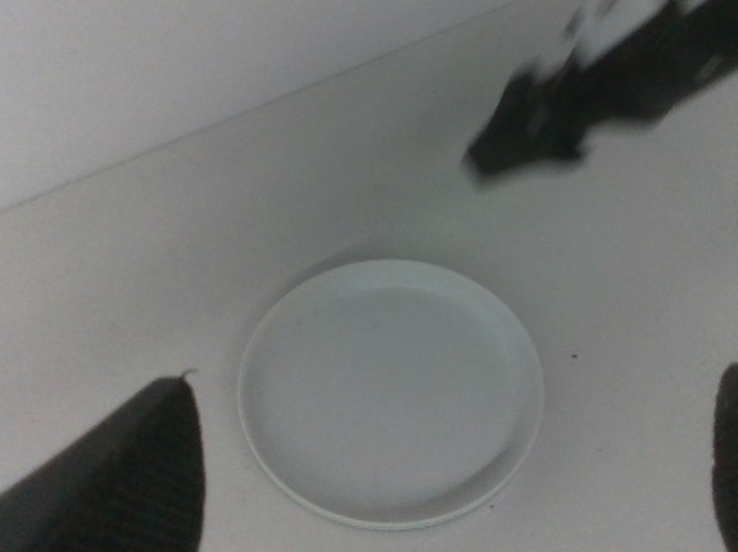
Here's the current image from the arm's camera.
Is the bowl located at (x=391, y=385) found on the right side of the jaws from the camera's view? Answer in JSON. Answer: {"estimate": false}
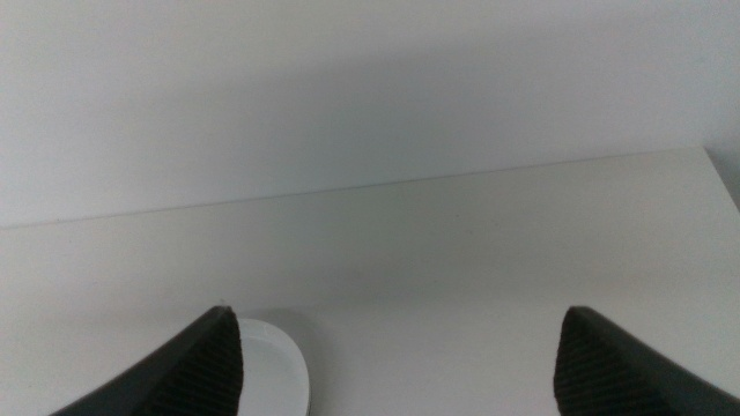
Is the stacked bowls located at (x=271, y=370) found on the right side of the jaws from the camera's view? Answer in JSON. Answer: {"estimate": false}
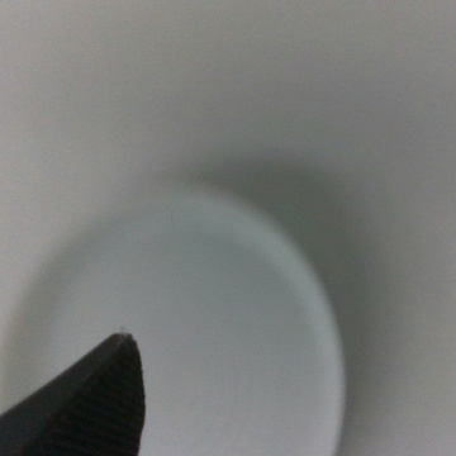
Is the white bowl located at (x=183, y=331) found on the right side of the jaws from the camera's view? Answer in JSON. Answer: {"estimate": false}
